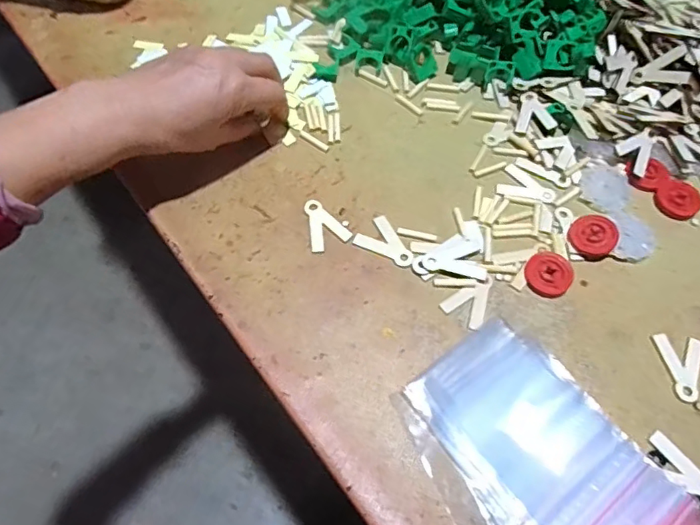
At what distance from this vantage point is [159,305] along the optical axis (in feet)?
3.60

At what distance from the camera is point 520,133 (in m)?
0.45

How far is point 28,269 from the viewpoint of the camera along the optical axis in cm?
108.8

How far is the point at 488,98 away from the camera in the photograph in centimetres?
46.7

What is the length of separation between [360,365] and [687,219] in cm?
27.6

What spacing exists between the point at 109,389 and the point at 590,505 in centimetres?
95.6

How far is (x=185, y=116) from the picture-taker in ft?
1.15

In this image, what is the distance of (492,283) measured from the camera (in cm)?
38.5

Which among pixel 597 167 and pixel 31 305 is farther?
pixel 31 305

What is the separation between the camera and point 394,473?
0.33 m

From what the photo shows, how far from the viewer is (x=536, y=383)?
34.8 cm

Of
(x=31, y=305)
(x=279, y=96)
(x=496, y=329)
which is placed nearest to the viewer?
(x=496, y=329)

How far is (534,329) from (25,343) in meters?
1.03

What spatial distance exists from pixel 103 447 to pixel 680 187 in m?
1.01

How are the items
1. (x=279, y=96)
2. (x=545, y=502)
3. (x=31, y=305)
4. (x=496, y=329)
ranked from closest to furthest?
(x=545, y=502) < (x=496, y=329) < (x=279, y=96) < (x=31, y=305)

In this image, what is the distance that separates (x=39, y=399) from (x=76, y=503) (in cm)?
20.6

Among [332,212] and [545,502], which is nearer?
[545,502]

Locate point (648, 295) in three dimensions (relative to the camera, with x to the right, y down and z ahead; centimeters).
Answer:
(21.2, 2.3, 38.7)

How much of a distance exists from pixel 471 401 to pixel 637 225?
191mm

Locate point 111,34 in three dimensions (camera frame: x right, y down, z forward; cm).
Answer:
(-22.6, -21.7, 48.7)

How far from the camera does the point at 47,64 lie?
471 mm

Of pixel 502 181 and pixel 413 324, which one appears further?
pixel 502 181

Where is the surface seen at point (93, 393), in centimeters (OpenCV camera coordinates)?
(-50.4, 25.6, 103.7)
